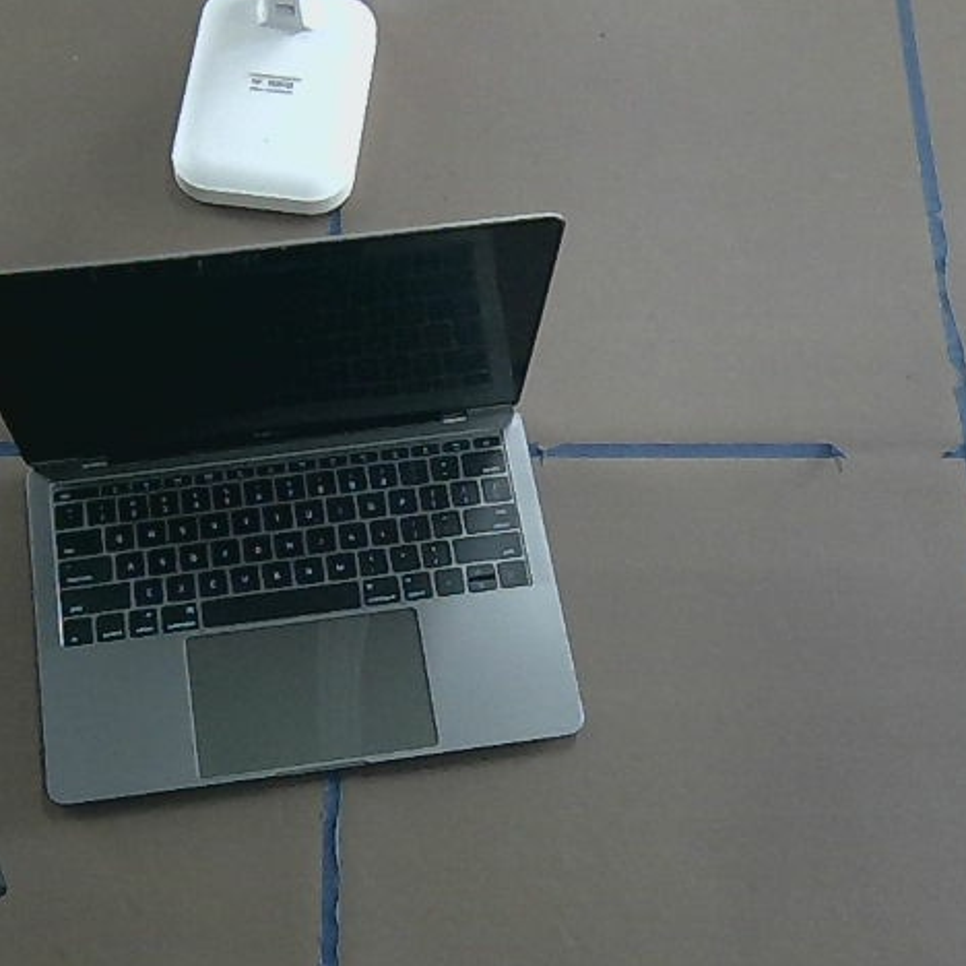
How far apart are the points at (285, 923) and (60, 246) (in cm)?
46.6
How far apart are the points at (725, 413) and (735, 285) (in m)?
0.095
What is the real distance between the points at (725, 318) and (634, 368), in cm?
7.0
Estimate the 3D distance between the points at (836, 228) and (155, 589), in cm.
51.3
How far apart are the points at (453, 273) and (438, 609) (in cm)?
23.1
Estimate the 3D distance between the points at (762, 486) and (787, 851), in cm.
22.8
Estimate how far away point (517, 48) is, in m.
1.014
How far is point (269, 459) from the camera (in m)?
0.886
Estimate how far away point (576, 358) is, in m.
0.926
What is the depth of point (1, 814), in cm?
81.7
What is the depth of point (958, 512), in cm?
89.0
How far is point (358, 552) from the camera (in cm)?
86.0
